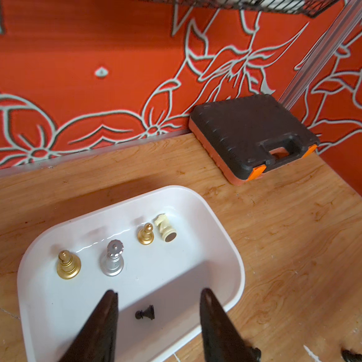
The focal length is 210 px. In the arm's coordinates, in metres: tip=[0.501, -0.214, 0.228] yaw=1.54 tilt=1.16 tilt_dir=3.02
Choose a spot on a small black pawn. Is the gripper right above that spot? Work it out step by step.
Small black pawn: at (144, 313)
Where the gripper would land: (124, 339)
Error right in the picture ≈ 0.023 m
Error up in the picture ≈ 0.025 m
Picture right, in the arm's axes = (cos(yaw), sin(yaw)) = (cos(1.54), sin(1.54)) = (0.031, 1.000)
Picture up, in the arm's axes = (-sin(yaw), cos(yaw)) = (-1.000, 0.031)
Move = error right × picture right + error up × picture up = 0.023 × (0.031, 1.000) + 0.025 × (-1.000, 0.031) = (-0.024, 0.024) m
New position = tip + move = (0.501, -0.214) + (-0.024, 0.024) = (0.477, -0.190) m
Distance to move = √((-0.024)² + 0.024²) = 0.034 m
Lined up (within 0.02 m)? 0.034 ≥ 0.02, so no
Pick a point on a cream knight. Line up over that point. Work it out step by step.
Cream knight: at (165, 227)
Where the gripper would land: (124, 339)
Error right in the picture ≈ 0.049 m
Error up in the picture ≈ 0.131 m
Picture right, in the arm's axes = (cos(yaw), sin(yaw)) = (cos(1.54), sin(1.54)) = (0.031, 1.000)
Picture up, in the arm's axes = (-sin(yaw), cos(yaw)) = (-1.000, 0.031)
Move = error right × picture right + error up × picture up = 0.049 × (0.031, 1.000) + 0.131 × (-1.000, 0.031) = (-0.129, 0.053) m
New position = tip + move = (0.501, -0.214) + (-0.129, 0.053) = (0.372, -0.161) m
Distance to move = √((-0.129)² + 0.053²) = 0.139 m
Already lined up (within 0.02 m)? 0.139 ≥ 0.02, so no
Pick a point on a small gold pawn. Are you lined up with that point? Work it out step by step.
Small gold pawn: at (146, 234)
Where the gripper would land: (124, 339)
Error right in the picture ≈ 0.018 m
Error up in the picture ≈ 0.117 m
Picture right, in the arm's axes = (cos(yaw), sin(yaw)) = (cos(1.54), sin(1.54)) = (0.031, 1.000)
Picture up, in the arm's axes = (-sin(yaw), cos(yaw)) = (-1.000, 0.031)
Move = error right × picture right + error up × picture up = 0.018 × (0.031, 1.000) + 0.117 × (-1.000, 0.031) = (-0.116, 0.022) m
New position = tip + move = (0.501, -0.214) + (-0.116, 0.022) = (0.385, -0.192) m
Distance to move = √((-0.116)² + 0.022²) = 0.118 m
Lined up (within 0.02 m)? 0.118 ≥ 0.02, so no
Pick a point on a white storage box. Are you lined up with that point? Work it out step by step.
White storage box: at (194, 268)
Where the gripper would land: (124, 339)
Error right in the picture ≈ 0.097 m
Error up in the picture ≈ 0.082 m
Picture right, in the arm's axes = (cos(yaw), sin(yaw)) = (cos(1.54), sin(1.54)) = (0.031, 1.000)
Picture up, in the arm's axes = (-sin(yaw), cos(yaw)) = (-1.000, 0.031)
Move = error right × picture right + error up × picture up = 0.097 × (0.031, 1.000) + 0.082 × (-1.000, 0.031) = (-0.079, 0.100) m
New position = tip + move = (0.501, -0.214) + (-0.079, 0.100) = (0.422, -0.114) m
Distance to move = √((-0.079)² + 0.100²) = 0.127 m
Lined up (within 0.02 m)? 0.127 ≥ 0.02, so no
